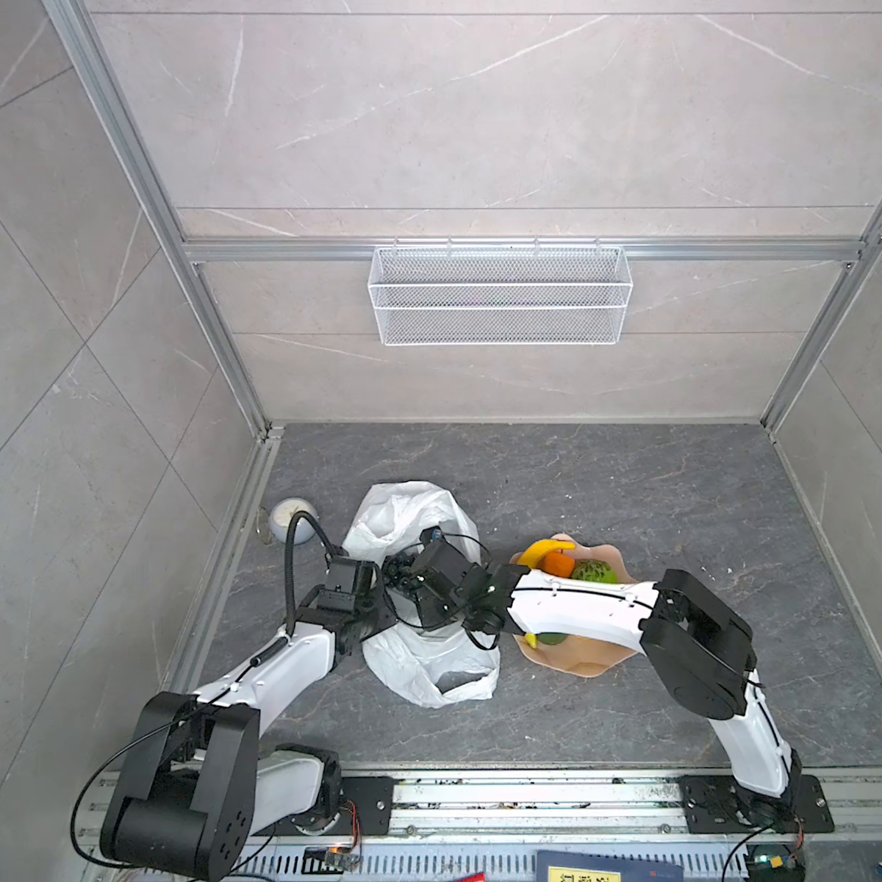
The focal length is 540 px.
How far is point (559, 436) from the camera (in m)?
1.209
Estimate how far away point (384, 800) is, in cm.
76.1
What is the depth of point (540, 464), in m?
1.155
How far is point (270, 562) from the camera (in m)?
1.014
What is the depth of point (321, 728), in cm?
82.1
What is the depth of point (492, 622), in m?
0.649
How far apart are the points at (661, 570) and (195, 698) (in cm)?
78.0
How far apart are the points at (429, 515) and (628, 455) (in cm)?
47.8
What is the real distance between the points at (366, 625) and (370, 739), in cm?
19.5
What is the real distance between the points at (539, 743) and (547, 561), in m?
0.283
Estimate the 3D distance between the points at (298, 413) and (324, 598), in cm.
65.6
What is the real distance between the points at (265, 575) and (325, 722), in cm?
30.0
